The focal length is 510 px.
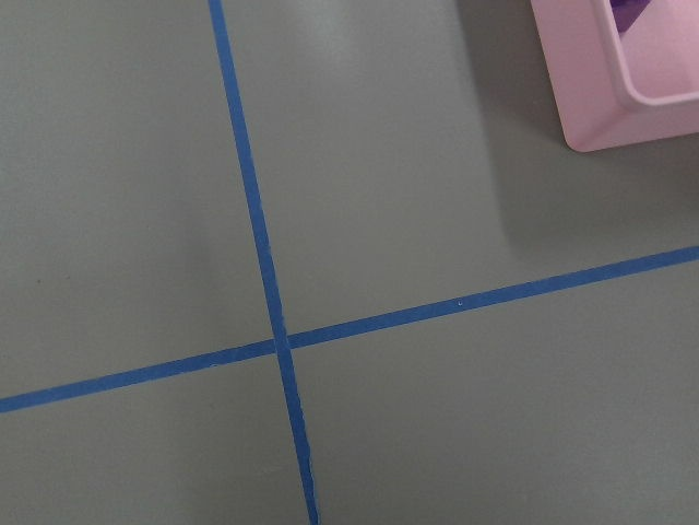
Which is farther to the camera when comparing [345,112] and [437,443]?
[345,112]

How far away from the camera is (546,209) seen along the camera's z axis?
0.368m

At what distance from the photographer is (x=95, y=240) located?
1.223 feet

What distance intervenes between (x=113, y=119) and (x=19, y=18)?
11.7 cm

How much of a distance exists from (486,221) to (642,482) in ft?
0.681

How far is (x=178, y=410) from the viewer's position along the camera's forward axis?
1.171 feet

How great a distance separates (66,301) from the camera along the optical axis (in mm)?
368

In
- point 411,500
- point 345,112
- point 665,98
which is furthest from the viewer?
point 345,112

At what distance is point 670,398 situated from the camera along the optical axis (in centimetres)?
35.0

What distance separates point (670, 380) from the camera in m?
0.352

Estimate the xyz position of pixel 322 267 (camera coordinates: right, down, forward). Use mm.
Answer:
(-20, 1, 367)

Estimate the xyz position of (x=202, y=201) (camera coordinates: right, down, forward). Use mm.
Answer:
(-109, -47, 374)

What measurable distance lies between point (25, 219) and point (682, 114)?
44.6 cm

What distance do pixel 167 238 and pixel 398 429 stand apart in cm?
21.4

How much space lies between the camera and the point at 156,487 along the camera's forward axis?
1.152 feet

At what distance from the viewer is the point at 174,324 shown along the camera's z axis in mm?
364

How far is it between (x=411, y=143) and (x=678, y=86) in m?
0.203

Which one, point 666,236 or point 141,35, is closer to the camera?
point 666,236

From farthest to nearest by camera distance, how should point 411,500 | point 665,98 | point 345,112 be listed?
point 345,112 → point 411,500 → point 665,98

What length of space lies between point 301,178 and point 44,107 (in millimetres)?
206

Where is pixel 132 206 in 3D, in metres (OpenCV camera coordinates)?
(-0.160, -0.044, 0.375)

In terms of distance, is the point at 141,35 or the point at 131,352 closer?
the point at 131,352

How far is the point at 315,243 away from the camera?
0.369 metres
